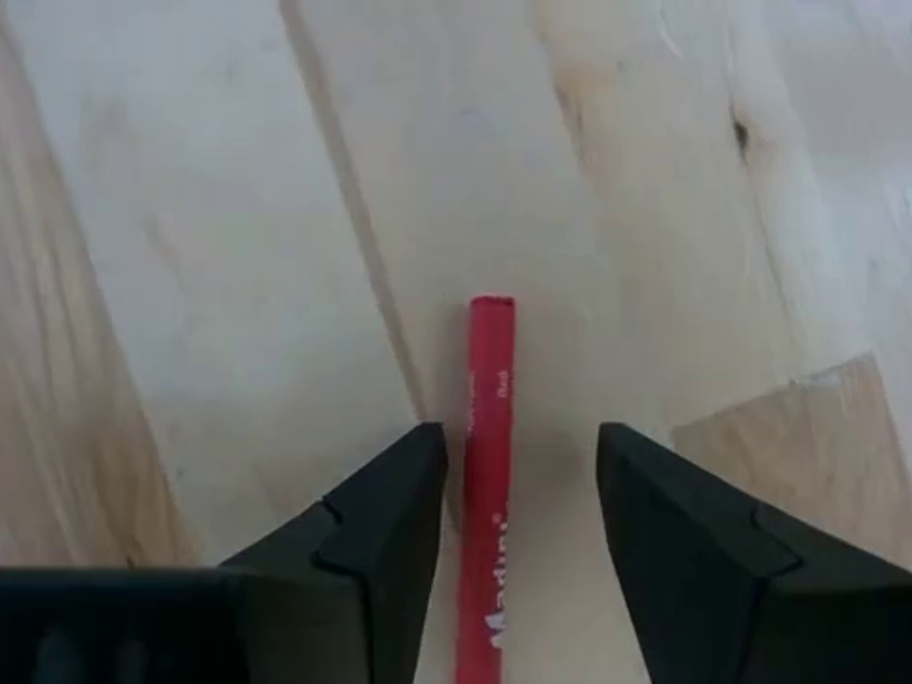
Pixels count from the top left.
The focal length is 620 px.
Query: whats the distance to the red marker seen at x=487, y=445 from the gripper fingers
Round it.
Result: 2 cm.
